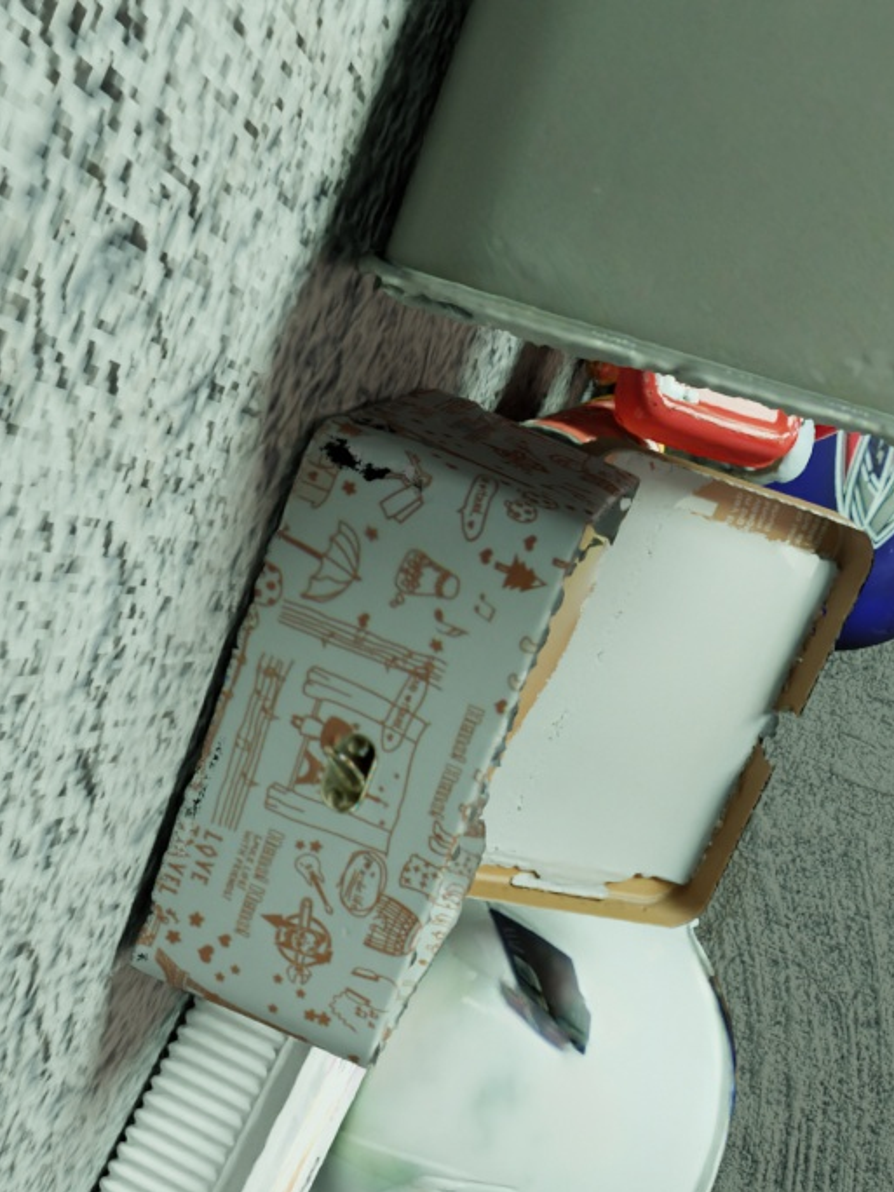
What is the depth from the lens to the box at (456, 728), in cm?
53.2
